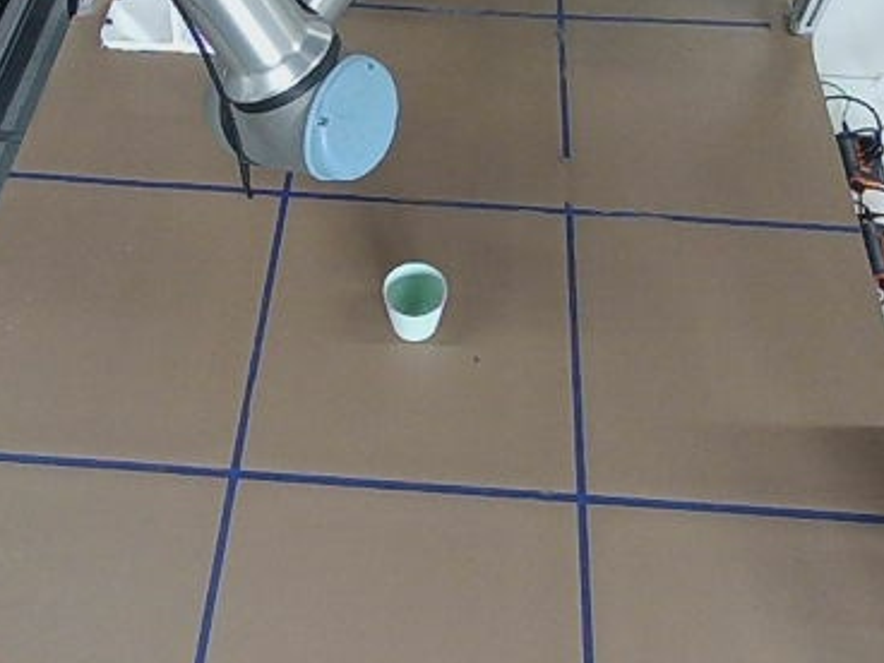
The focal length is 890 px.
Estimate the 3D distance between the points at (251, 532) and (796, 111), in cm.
98.9
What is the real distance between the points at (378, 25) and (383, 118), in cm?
64.8
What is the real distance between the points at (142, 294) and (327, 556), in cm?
42.0
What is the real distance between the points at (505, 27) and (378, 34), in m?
0.208
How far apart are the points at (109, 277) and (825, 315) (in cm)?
93.4
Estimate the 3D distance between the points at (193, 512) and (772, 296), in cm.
77.1
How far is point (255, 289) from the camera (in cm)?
116.2
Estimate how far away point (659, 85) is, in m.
1.381
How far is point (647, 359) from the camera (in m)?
1.107
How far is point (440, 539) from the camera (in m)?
0.980
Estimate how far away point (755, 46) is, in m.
1.424
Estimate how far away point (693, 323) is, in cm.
113.4
